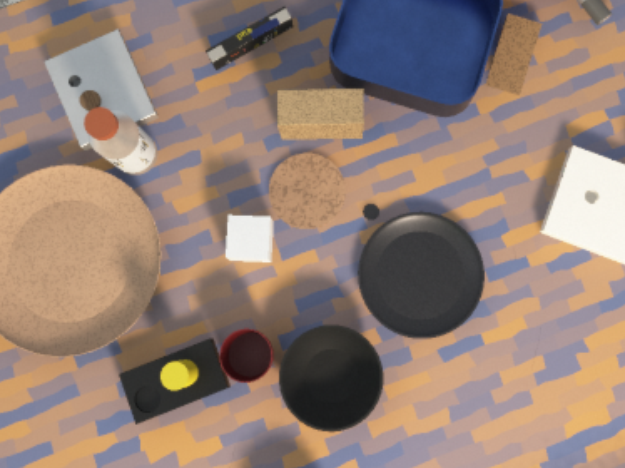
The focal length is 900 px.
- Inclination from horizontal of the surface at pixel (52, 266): 0 deg
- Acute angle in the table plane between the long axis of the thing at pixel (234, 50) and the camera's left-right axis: 31 deg
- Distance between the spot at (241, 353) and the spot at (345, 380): 4.6 inches
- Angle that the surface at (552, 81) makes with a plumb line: 90 deg
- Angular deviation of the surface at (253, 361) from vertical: 90 deg
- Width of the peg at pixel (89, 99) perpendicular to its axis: 0.9 inches
